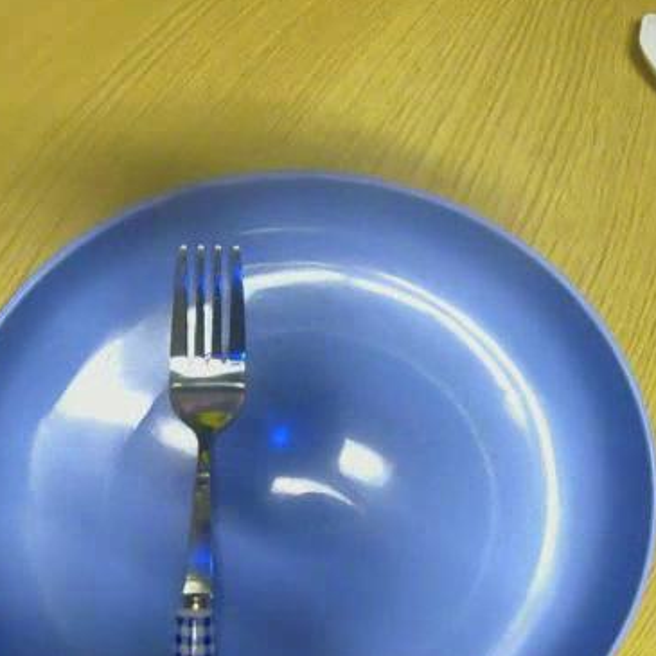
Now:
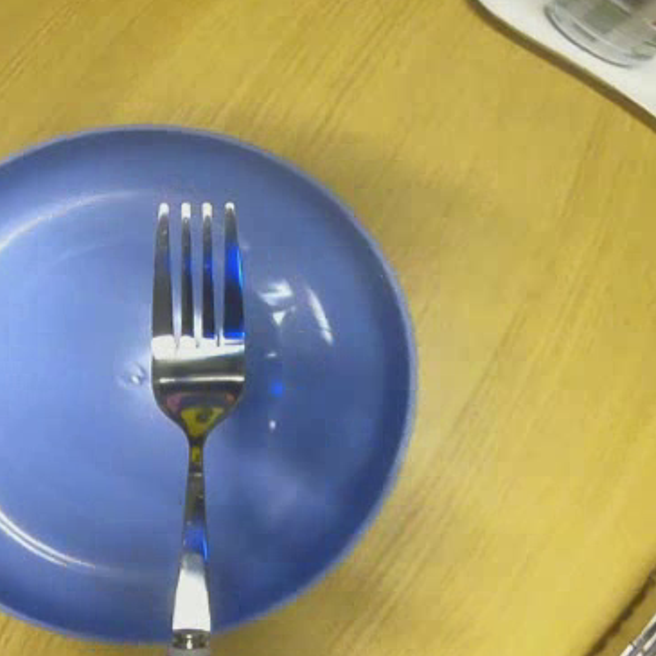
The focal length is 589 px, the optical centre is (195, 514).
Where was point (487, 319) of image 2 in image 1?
out of view
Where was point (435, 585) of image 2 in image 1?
out of view
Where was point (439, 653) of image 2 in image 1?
out of view
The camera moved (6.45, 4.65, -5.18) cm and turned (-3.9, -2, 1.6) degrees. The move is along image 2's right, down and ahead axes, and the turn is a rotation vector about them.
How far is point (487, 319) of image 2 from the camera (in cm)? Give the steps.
Match in image 1: out of view, so can't triangulate
Estimated depth: about 20.3 cm
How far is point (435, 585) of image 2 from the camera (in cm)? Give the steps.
Match in image 1: out of view, so can't triangulate
Estimated depth: about 23.2 cm
